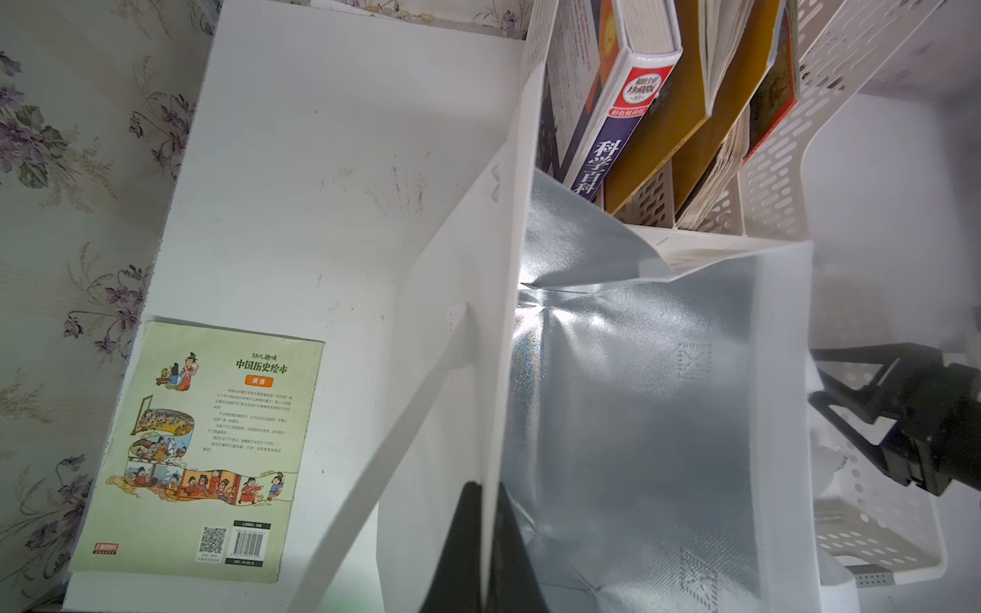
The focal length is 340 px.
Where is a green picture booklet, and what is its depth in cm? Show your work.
Location: (195, 484)
Endpoints: (110, 440), (297, 475)
Size in the image = sqrt((297 - 110)^2 + (475 - 440)^2) = 190 px
True size ≈ 19.5 cm
Distance from the camera = focal length * true size / size in the image = 340 * 19.5 / 190 = 34.9 cm
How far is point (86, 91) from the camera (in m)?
0.36
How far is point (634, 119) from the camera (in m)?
0.25
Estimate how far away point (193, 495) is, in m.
0.36
